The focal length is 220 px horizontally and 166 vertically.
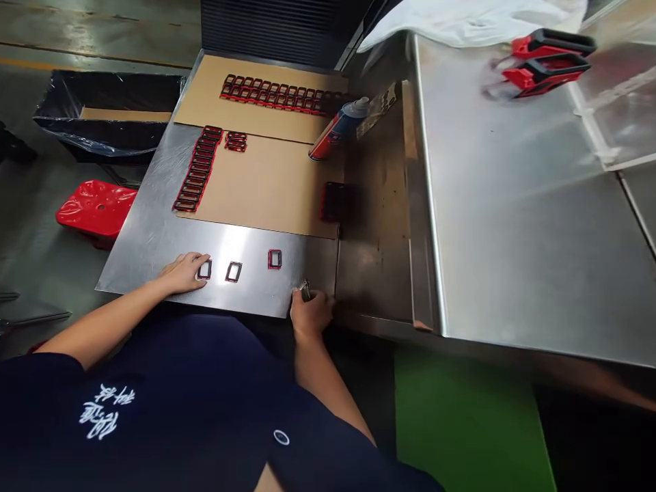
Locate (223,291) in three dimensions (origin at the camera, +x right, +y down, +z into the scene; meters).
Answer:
(-0.225, 0.147, 0.469)

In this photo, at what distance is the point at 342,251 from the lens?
0.663m

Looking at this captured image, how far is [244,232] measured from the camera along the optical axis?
540mm

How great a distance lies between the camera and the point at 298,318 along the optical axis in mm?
481

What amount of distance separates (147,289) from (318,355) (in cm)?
34.5

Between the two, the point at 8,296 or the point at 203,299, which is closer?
the point at 203,299

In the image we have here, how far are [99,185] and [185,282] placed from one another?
2.661 ft

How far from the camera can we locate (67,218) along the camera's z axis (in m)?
0.529

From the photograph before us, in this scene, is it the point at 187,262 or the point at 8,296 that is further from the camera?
the point at 8,296

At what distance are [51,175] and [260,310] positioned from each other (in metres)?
1.837

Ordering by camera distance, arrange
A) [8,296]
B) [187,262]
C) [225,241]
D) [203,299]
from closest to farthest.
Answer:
1. [187,262]
2. [203,299]
3. [225,241]
4. [8,296]

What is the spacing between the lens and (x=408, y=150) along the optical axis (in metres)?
0.255

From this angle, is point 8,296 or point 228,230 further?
point 8,296

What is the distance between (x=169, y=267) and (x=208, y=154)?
1.446 feet

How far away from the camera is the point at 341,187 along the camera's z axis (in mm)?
706

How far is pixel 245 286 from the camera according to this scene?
50.2 centimetres

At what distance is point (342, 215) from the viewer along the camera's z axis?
0.684 m

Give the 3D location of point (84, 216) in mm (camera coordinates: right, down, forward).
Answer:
(-937, -161, 565)

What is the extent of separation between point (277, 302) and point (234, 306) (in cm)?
10.4

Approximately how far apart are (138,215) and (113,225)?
411 mm

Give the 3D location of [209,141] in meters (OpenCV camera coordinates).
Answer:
(-0.312, -0.407, 0.548)

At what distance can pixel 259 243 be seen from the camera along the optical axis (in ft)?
1.806

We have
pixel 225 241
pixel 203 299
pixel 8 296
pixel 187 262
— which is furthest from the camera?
pixel 8 296
